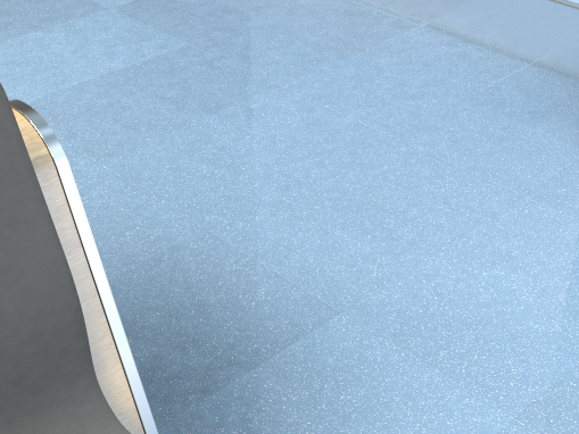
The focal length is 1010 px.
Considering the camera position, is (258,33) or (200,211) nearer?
(200,211)

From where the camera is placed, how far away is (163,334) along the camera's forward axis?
2.31 metres

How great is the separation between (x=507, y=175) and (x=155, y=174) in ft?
3.33

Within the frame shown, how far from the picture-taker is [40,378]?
146 cm

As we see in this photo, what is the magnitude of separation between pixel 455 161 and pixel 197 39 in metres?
1.23

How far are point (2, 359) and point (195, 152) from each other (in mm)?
1662

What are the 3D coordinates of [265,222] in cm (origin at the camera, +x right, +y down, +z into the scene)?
(-6, 1, 270)

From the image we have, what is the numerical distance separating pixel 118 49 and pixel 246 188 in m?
1.09

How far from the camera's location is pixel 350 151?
302 cm

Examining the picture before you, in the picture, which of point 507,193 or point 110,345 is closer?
point 110,345

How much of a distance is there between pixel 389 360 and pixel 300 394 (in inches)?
8.8

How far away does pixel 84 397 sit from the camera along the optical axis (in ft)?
5.00

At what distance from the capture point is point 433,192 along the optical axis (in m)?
2.82

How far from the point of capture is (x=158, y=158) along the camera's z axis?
118 inches

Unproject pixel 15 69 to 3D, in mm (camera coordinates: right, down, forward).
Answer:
(-951, -511, 3514)

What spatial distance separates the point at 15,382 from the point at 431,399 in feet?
3.24

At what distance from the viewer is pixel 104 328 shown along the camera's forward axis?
1.58 meters

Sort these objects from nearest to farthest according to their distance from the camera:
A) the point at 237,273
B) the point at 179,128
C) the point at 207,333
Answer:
the point at 207,333, the point at 237,273, the point at 179,128

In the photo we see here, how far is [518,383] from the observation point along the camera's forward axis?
2164 millimetres

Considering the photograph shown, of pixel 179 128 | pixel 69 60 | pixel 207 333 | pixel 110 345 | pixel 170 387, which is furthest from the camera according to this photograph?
pixel 69 60

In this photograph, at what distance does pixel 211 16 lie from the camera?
392cm

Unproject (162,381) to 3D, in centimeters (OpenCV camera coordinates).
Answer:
(-27, 35, 218)
